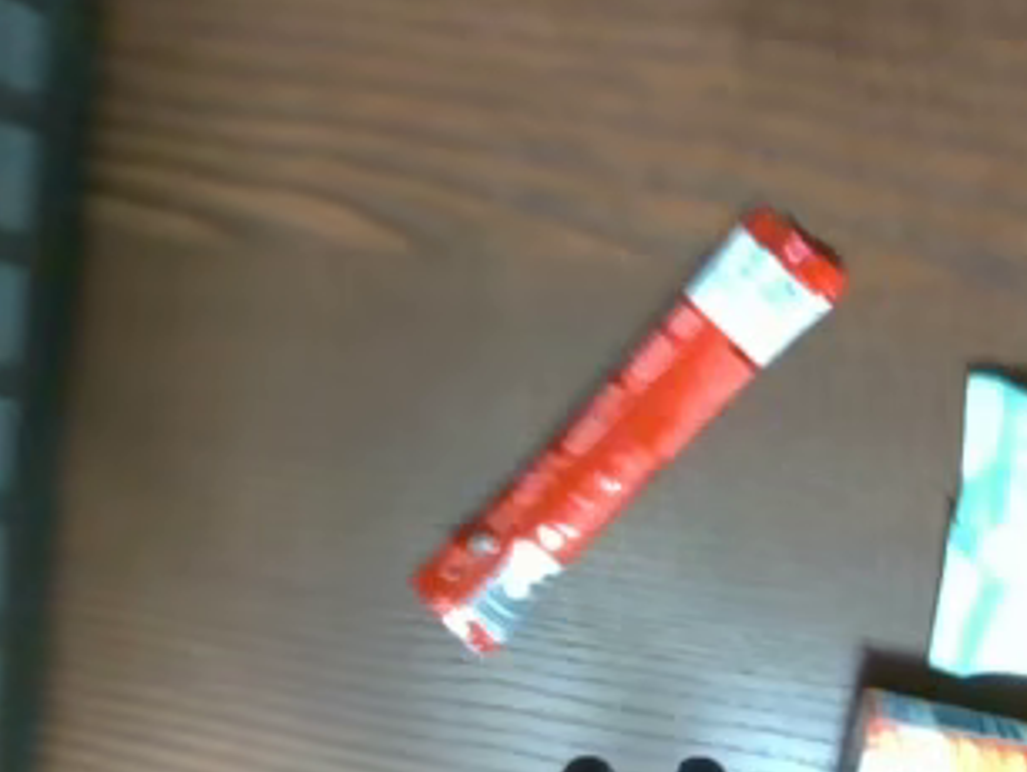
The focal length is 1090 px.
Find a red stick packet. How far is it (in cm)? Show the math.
Pixel: (766, 283)
Opposite edges: (450, 629), (810, 235)
Apparent size = sqrt((810 - 450)^2 + (629 - 235)^2) = 534 px
Real size ≈ 16.0 cm
Depth = focal length * real size / apparent size = 1090 * 16.0 / 534 = 32.7 cm
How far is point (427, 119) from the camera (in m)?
0.32
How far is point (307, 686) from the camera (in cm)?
35.2
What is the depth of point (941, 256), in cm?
31.3
